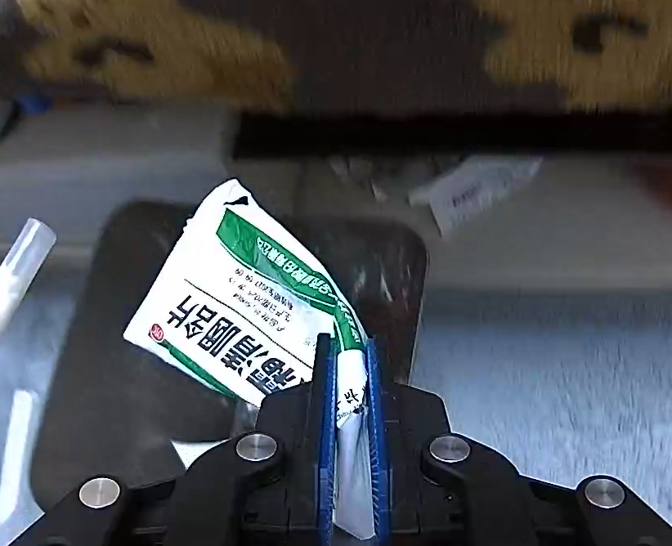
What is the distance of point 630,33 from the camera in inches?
5.65

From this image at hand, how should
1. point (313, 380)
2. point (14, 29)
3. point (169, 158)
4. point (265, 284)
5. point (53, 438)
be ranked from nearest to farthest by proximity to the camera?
1. point (313, 380)
2. point (265, 284)
3. point (14, 29)
4. point (53, 438)
5. point (169, 158)

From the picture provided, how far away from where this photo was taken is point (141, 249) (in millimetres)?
272

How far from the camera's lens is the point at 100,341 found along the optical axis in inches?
10.09

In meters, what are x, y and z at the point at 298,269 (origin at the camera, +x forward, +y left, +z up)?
(0.137, 0.010, 0.001)

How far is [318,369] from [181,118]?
261mm

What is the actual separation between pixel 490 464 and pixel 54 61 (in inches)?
8.96

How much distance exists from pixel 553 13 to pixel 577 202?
1.030ft

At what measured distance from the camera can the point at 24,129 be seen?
341mm

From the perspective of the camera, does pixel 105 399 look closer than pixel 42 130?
Yes

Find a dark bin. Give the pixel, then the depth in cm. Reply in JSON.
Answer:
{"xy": [101, 346], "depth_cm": 25.5}

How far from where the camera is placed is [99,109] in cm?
33.0

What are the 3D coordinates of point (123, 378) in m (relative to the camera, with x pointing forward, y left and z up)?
(0.248, 0.113, -0.058)

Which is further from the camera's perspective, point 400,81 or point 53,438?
point 53,438

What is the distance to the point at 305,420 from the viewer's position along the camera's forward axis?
89 millimetres

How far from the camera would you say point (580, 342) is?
1.398ft

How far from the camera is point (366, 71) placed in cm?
18.7

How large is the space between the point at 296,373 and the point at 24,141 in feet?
1.129
